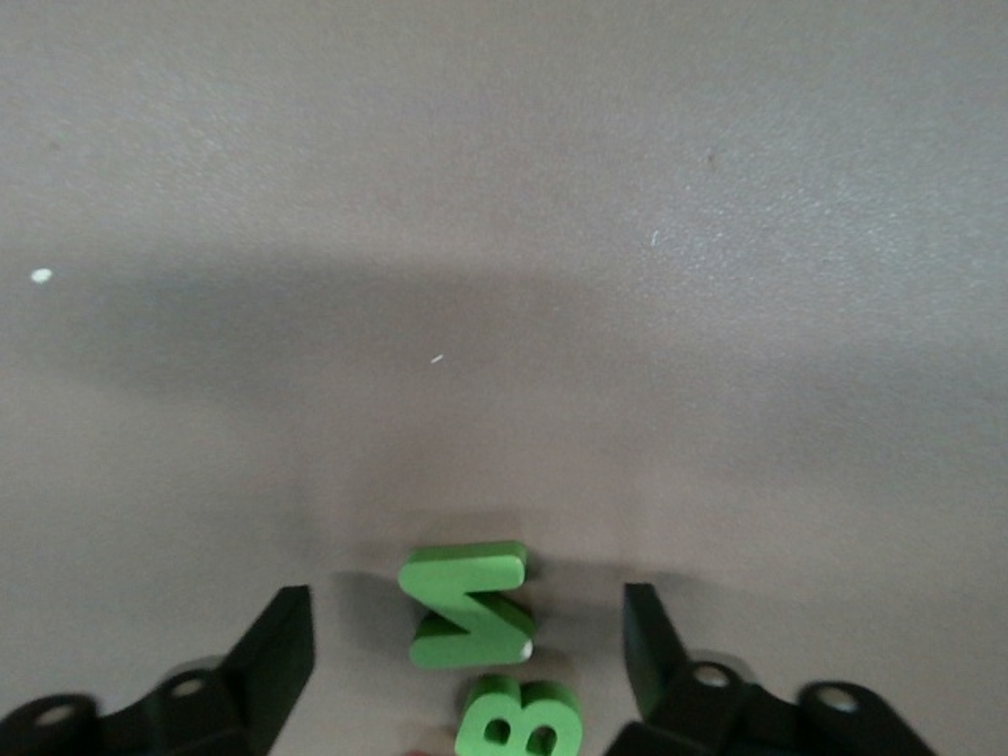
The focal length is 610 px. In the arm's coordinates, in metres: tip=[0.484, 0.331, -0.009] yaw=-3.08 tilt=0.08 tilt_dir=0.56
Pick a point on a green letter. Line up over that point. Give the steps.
Green letter: at (478, 629)
Spot straight below the gripper: (467, 602)
Gap right in the picture ≈ 0.004 m
Gap up in the picture ≈ -0.002 m
Picture right, in the arm's axes = (cos(yaw), sin(yaw)) = (cos(-3.08), sin(-3.08)) = (-0.998, -0.062)
Picture up, in the arm's axes = (-sin(yaw), cos(yaw)) = (0.062, -0.998)
Move = gap right × picture right + gap up × picture up = 0.004 × (-0.998, -0.062) + (-0.002) × (0.062, -0.998) = (-0.004, 0.002) m
New position = tip + move = (0.484, 0.331) + (-0.004, 0.002) = (0.480, 0.333) m
Length of the move = √((-0.004)² + 0.002²) = 0.004 m
Already lined up (within 0.02 m)? 0.004 < 0.02, so yes
